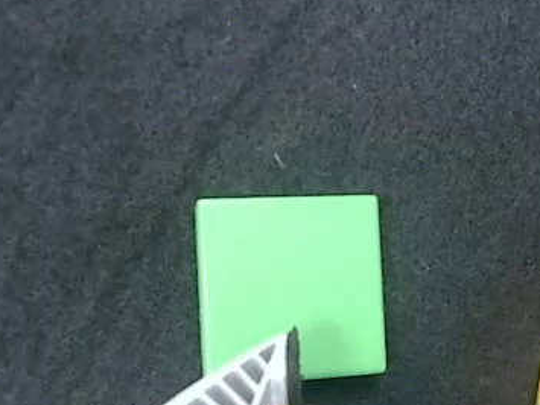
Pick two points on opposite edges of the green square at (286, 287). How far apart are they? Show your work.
Actual size: about 3.4 cm
Edge pixels: (200, 291), (381, 284)
Size in the image = sqrt((381 - 200)^2 + (291 - 284)^2) = 181 px
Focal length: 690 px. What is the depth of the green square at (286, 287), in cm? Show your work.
Depth = focal length * actual size / size in the image = 690 * 3.4 / 181 = 13.0 cm
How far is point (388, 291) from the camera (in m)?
0.14
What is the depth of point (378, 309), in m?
0.13
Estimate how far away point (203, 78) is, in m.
0.14
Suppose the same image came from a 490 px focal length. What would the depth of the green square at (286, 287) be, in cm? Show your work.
Depth = focal length * actual size / size in the image = 490 * 3.4 / 181 = 9.2 cm
